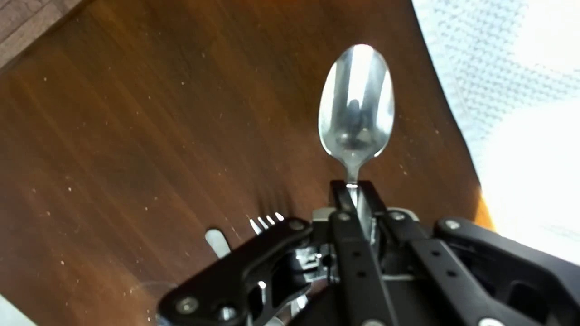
**What's the spatial distance between the white towel at (x=480, y=68) and the spoon at (x=356, y=103)? Tell me briefly.**
Between the white towel at (x=480, y=68) and the spoon at (x=356, y=103), the distance is 9.4 cm.

**What's the spatial distance between the spot at (x=313, y=140) and the spot at (x=473, y=107)? Tell me briefly.**
Between the spot at (x=313, y=140) and the spot at (x=473, y=107), the distance is 9.9 cm.

**What's the spatial distance between the spot at (x=116, y=159) and the spot at (x=267, y=42)? Tell me briefly.**
Between the spot at (x=116, y=159) and the spot at (x=267, y=42), the distance is 13.2 cm.

**What's the spatial distance between the spot at (x=43, y=237) and the spot at (x=516, y=49)? Tell me briefly.**
Between the spot at (x=43, y=237) and the spot at (x=516, y=49), the distance is 35.0 cm.

